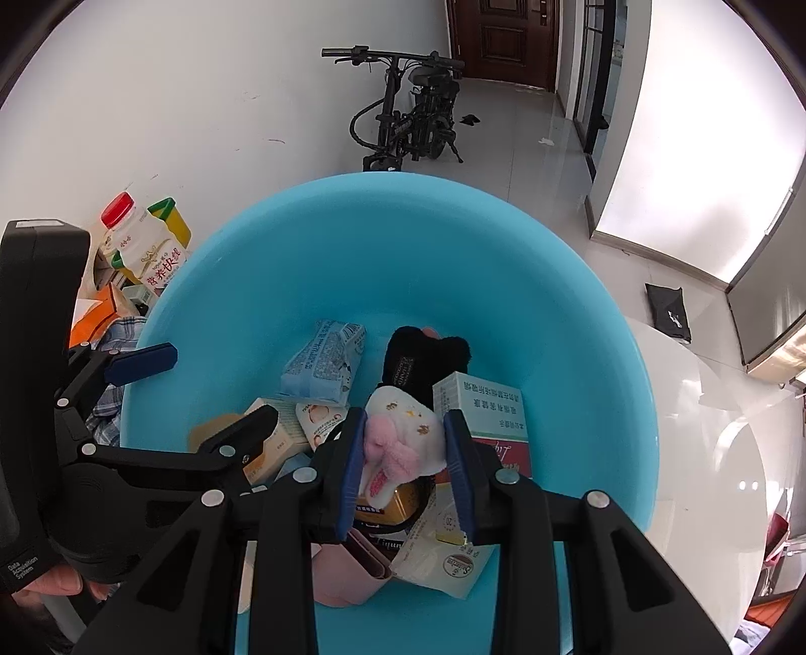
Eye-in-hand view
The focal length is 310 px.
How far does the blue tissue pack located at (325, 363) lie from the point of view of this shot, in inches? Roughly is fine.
roughly 8 in
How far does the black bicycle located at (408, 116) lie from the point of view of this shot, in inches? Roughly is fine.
roughly 43 in
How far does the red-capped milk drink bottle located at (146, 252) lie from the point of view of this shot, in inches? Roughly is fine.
roughly 9 in
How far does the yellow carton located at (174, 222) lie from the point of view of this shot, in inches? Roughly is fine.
roughly 15 in
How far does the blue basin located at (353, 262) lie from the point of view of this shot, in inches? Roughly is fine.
roughly 7 in
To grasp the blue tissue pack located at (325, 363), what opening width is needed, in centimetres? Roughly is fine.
roughly 4 cm
